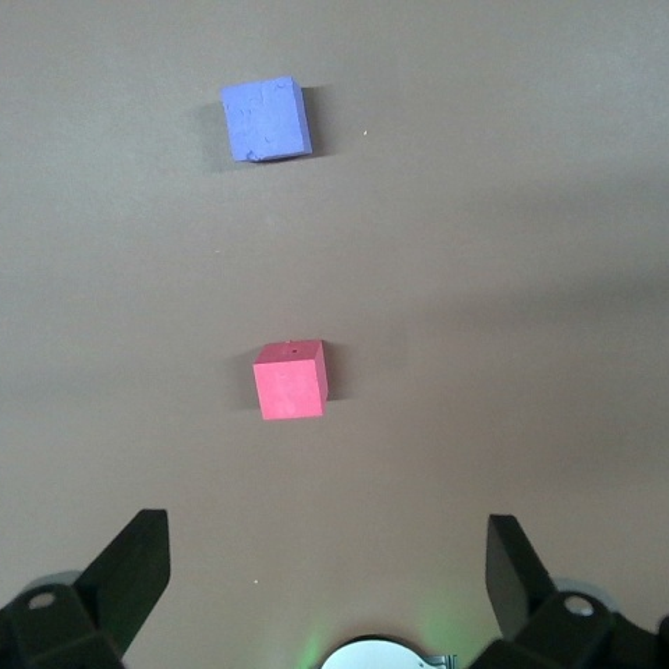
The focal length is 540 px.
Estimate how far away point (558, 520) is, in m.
0.621
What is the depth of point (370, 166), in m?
0.509
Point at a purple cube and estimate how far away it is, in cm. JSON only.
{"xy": [265, 117], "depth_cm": 44.5}
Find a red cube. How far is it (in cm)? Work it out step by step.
Pixel: (291, 382)
Edge pixels: (287, 341), (294, 419)
Span in pixels = sqrt((294 - 287)^2 + (419 - 341)^2) = 78 px
Real span: about 7.9 cm
Distance = focal length * real span / span in pixels = 540 * 7.9 / 78 = 54.7 cm
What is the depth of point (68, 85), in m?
0.495
